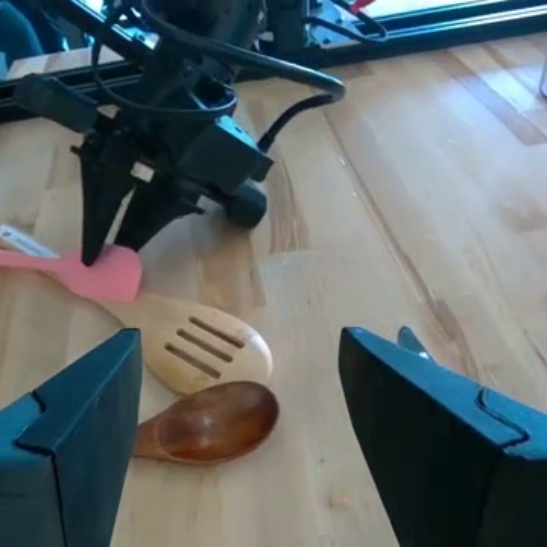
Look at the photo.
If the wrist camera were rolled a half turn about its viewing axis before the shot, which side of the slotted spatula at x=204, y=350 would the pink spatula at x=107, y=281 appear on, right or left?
right
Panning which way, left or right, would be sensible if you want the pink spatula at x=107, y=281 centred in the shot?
left
